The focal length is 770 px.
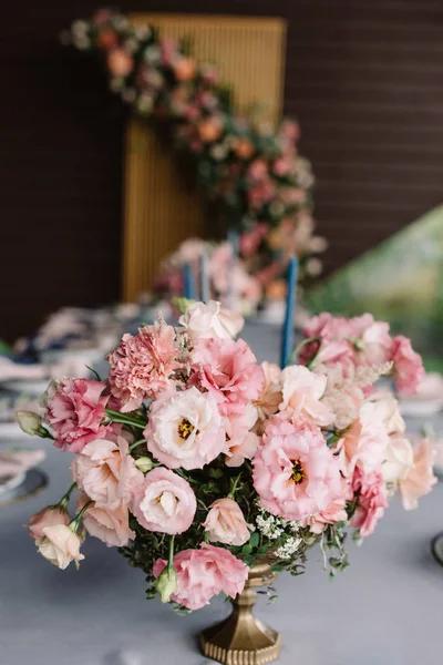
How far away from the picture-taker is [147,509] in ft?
2.44

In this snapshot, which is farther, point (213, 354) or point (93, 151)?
point (93, 151)

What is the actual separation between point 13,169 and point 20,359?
338 cm

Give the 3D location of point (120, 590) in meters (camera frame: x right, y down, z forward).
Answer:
(-0.13, 0.34, 1.02)

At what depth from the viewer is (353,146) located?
5512mm

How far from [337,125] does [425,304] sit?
1.65m

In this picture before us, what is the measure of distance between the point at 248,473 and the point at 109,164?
5036 mm

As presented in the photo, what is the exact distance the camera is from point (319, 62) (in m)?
5.45

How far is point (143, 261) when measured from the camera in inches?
213

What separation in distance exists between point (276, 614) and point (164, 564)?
26 cm

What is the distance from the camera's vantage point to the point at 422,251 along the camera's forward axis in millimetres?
5777

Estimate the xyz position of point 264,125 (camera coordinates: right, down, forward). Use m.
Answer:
(0.28, -1.35, 5.00)

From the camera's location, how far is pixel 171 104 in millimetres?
5000

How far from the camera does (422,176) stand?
219 inches

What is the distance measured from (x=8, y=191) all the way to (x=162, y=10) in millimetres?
1702

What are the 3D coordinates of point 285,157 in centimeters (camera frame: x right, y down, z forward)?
(42, -115, 504)

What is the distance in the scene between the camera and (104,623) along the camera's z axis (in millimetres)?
930

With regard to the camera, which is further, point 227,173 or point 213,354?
point 227,173

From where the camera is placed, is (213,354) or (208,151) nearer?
(213,354)

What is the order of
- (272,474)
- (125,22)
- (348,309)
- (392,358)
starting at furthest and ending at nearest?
(348,309) → (125,22) → (392,358) → (272,474)

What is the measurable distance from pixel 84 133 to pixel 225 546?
5.13 metres

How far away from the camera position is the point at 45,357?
2.71 meters

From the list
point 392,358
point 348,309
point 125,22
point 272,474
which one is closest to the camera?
point 272,474
